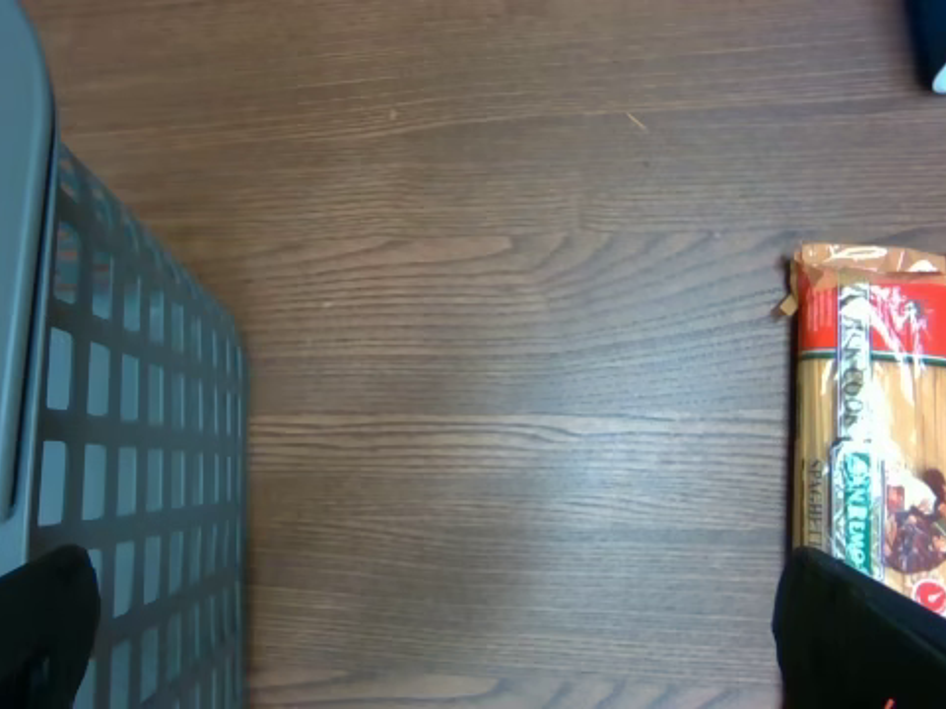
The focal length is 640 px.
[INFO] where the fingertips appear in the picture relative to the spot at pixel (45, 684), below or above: above
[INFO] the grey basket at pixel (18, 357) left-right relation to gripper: left
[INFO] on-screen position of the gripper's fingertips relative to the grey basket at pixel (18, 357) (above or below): below
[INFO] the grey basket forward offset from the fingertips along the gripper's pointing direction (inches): 3
